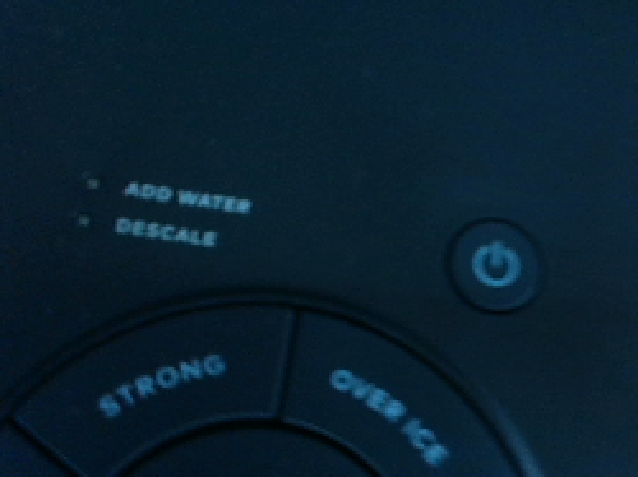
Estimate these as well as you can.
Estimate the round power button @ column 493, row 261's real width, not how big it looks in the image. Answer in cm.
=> Close to 1.1 centimeters.
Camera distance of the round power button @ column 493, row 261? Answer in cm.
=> The camera is 9.9 centimeters from the round power button @ column 493, row 261.
